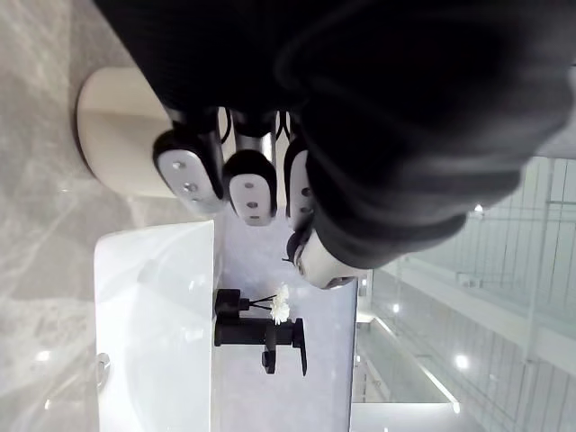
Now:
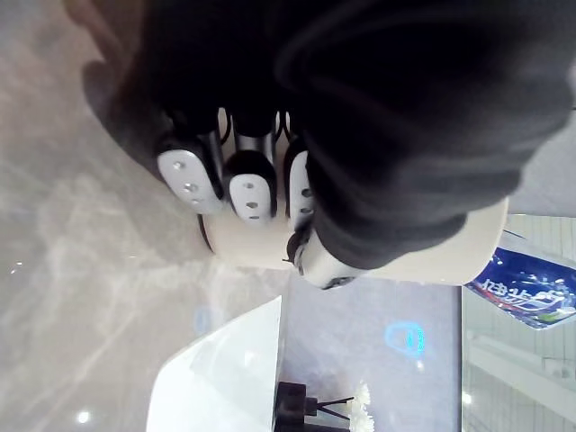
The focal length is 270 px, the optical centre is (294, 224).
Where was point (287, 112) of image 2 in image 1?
on the gripper
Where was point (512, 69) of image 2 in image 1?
on the gripper
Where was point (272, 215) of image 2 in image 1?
on the gripper
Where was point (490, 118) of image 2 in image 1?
on the gripper
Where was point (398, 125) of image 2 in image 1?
on the gripper
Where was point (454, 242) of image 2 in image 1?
hidden
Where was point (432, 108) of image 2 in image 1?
on the gripper
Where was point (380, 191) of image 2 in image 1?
on the gripper
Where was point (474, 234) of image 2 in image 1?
hidden
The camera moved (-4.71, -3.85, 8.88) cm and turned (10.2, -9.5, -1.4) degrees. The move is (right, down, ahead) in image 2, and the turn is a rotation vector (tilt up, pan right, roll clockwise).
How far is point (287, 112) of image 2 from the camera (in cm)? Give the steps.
Same point in image 1: it moves with the camera, so can't triangulate
Depth by eye ≈ 9.0 cm
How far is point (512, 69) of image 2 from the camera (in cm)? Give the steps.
Same point in image 1: it moves with the camera, so can't triangulate
Depth by eye ≈ 4.4 cm
